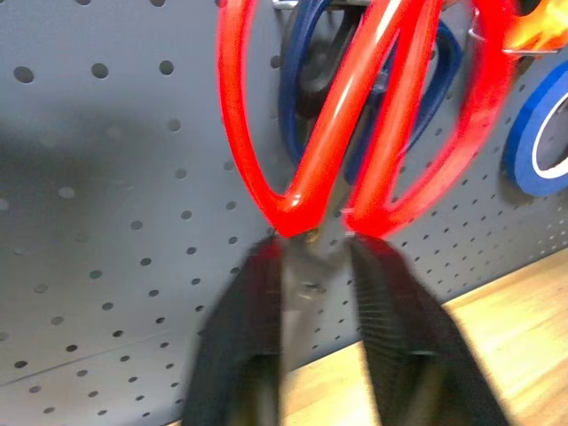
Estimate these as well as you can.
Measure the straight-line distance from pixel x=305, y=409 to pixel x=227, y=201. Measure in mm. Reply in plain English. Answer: The 3D distance between pixel x=305, y=409 and pixel x=227, y=201 comes to 188 mm.
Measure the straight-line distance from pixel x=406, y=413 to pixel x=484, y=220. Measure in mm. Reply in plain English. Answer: The 3D distance between pixel x=406, y=413 and pixel x=484, y=220 comes to 307 mm.
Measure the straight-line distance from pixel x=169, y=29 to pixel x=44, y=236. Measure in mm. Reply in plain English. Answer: The 3D distance between pixel x=169, y=29 and pixel x=44, y=236 comes to 111 mm.
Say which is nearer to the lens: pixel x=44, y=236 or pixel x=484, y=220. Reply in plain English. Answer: For pixel x=44, y=236 versus pixel x=484, y=220, closer to the camera is pixel x=44, y=236.
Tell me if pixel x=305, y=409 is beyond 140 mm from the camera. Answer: Yes
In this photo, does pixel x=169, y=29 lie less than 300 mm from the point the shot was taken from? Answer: Yes
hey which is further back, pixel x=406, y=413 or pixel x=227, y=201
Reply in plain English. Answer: Of pixel x=406, y=413 and pixel x=227, y=201, the more remote from the camera is pixel x=227, y=201.
